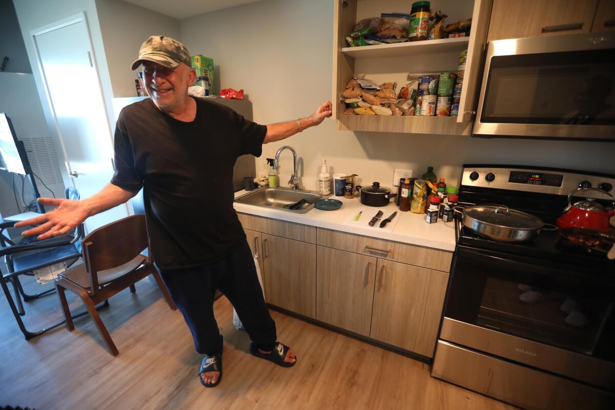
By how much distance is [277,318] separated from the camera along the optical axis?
1.91m

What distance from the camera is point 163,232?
118 centimetres

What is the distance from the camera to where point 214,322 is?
143 centimetres

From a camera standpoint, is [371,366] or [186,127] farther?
[371,366]

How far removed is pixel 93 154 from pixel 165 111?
169 cm

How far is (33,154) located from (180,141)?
9.50 ft

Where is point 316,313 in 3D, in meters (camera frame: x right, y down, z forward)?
(0.06, 0.69, 1.74)

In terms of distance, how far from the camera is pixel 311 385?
1.44 metres

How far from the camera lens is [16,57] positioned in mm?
2844

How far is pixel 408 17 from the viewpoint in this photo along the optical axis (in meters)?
1.40

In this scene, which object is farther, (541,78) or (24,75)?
(24,75)

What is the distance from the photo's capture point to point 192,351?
64.8 inches

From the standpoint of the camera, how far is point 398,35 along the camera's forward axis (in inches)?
53.5

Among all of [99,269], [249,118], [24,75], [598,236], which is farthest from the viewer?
[24,75]

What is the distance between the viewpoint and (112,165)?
2146mm

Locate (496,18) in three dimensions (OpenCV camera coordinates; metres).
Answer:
(0.75, -0.74, 1.10)

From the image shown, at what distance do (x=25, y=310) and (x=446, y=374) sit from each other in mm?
2819

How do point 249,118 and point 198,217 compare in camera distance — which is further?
point 249,118

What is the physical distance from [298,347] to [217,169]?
3.84 ft

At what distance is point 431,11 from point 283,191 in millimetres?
1379

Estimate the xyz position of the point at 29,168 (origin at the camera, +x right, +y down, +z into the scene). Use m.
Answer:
(-2.32, -0.30, 2.30)

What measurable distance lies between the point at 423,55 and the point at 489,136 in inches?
23.8

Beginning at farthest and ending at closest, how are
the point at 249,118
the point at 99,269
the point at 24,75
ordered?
the point at 24,75 > the point at 249,118 > the point at 99,269
